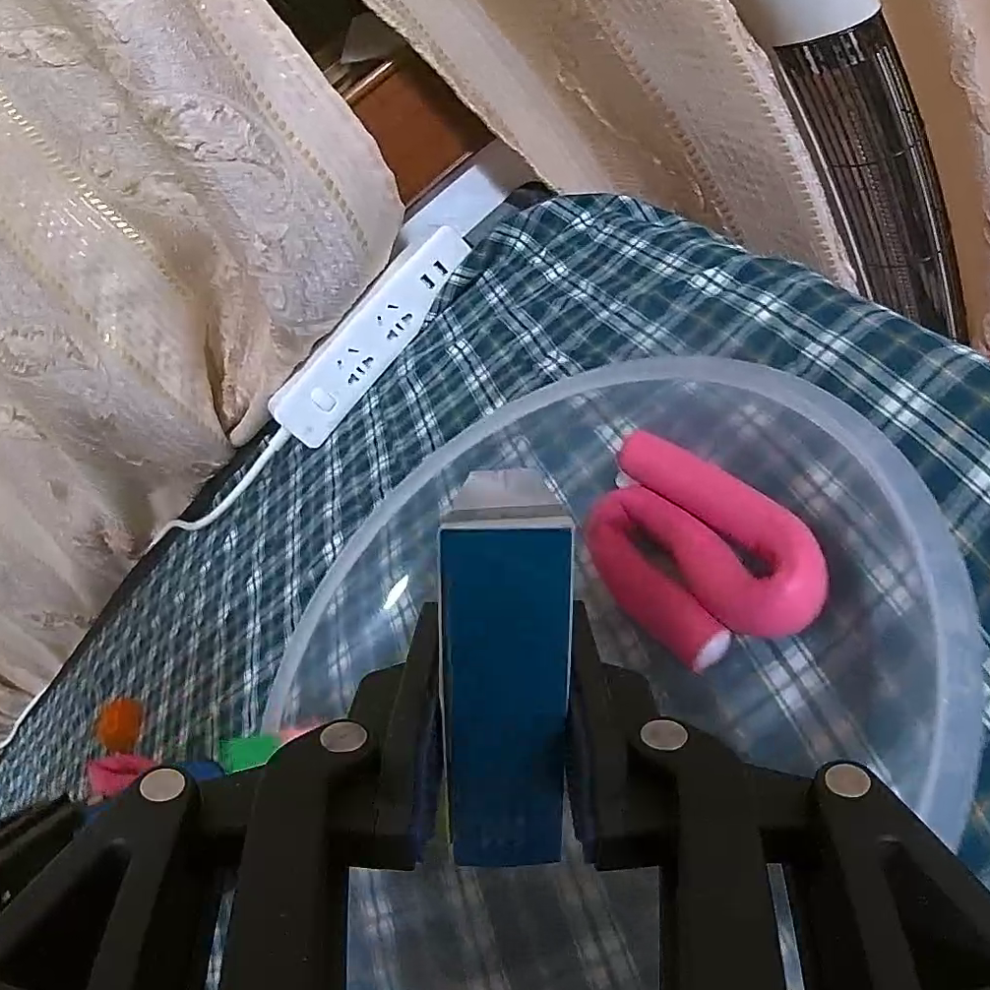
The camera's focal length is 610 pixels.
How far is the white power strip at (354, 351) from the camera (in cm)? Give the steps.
Physical size: about 18.6 cm
Edge pixels: (286, 431), (457, 234)
Size in pixels = sqrt((457 - 286)^2 + (431 - 234)^2) = 261 px
Depth = focal length * physical size / size in pixels = 610 * 18.6 / 261 = 43.5 cm
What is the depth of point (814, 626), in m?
0.14
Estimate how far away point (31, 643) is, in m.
0.56
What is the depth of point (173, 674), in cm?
36.3
